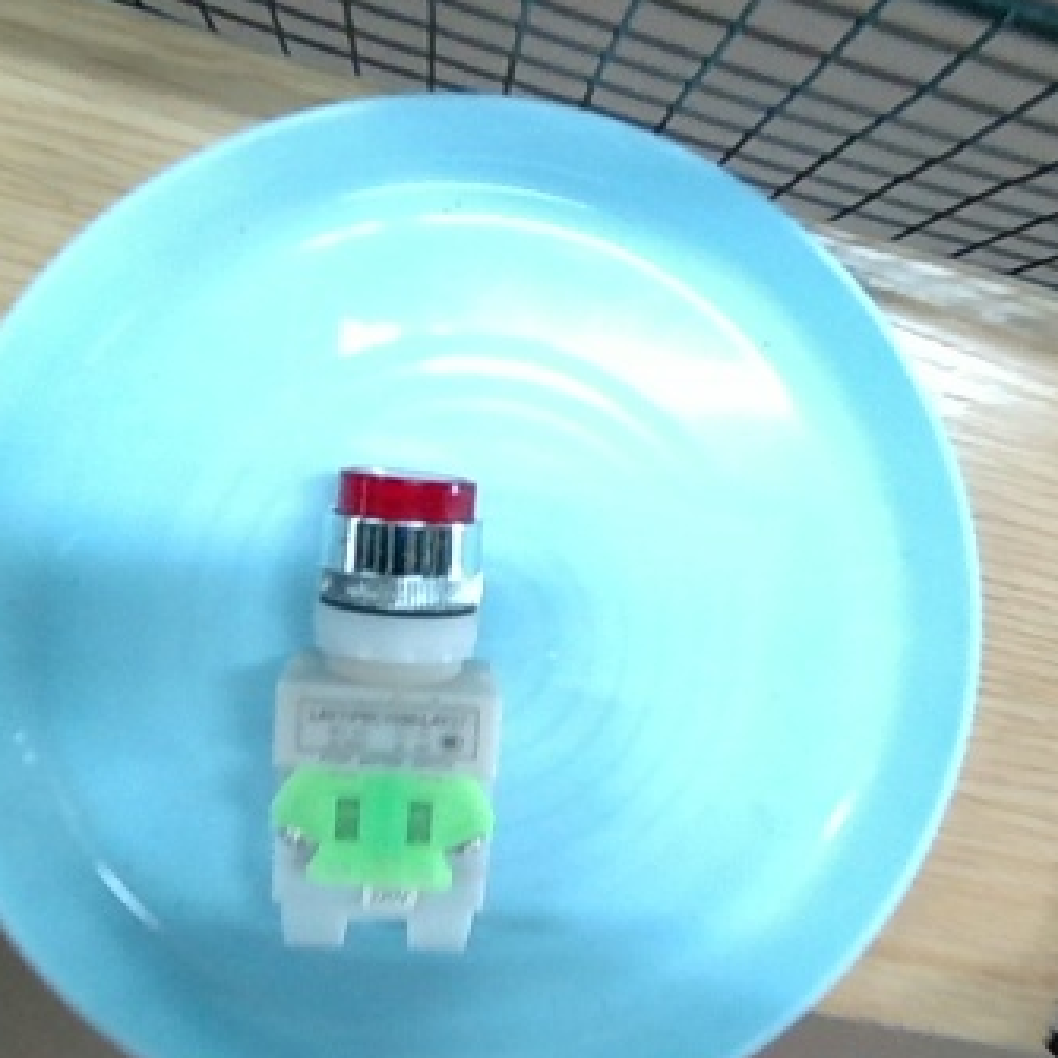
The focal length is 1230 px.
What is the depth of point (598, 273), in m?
0.22
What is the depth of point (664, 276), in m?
0.23
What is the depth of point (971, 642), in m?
0.23
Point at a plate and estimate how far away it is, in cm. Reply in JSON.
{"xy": [522, 298], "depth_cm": 22.4}
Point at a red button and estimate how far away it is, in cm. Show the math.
Pixel: (374, 494)
Edges: (340, 491), (476, 501)
Apparent size = √((476 − 340)² + (501 − 491)²) = 136 px
Actual size ≈ 2.3 cm
Distance from the camera = focal length × actual size ÷ apparent size = 1230 × 2.3 ÷ 136 = 20.8 cm
